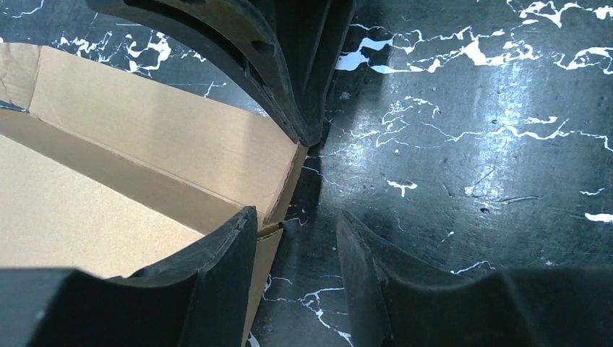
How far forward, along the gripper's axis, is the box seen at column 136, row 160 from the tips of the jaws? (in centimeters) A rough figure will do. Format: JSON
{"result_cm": 8}
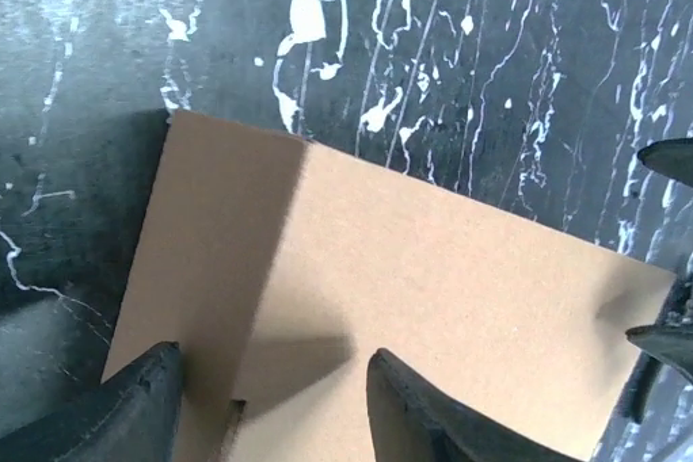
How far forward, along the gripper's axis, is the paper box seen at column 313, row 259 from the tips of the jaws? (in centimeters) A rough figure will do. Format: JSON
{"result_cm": 1}
